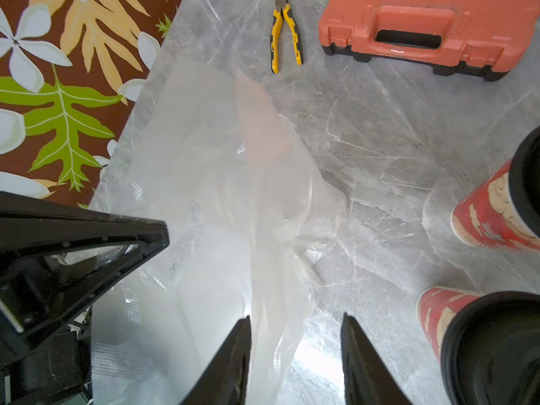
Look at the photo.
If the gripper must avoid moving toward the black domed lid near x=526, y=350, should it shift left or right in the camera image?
left
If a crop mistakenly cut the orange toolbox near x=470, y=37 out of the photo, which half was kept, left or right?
left
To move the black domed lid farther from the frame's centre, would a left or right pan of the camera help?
left
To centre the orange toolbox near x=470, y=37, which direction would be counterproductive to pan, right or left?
left
